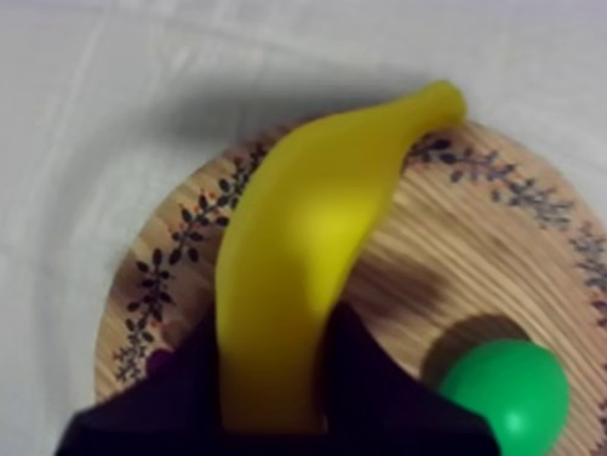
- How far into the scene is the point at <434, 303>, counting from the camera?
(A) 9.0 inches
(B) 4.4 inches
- (A)
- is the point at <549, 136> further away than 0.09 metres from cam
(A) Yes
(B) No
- (A)
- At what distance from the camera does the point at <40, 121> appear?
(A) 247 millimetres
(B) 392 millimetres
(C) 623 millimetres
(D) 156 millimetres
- (A)
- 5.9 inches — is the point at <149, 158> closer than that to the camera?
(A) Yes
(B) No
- (B)
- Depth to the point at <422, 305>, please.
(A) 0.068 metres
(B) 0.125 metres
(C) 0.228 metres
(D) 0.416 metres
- (C)
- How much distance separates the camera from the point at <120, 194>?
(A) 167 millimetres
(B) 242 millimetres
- (B)
